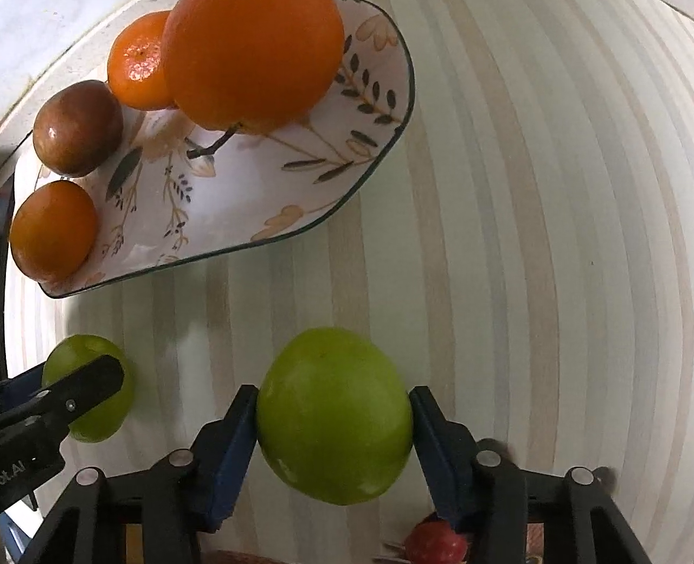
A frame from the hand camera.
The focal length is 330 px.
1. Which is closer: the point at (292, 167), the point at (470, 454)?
the point at (470, 454)
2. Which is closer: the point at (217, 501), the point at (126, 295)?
the point at (217, 501)
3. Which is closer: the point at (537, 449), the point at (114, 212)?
the point at (537, 449)
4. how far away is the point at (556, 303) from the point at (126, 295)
22.4 cm
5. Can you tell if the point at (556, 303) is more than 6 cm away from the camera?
yep
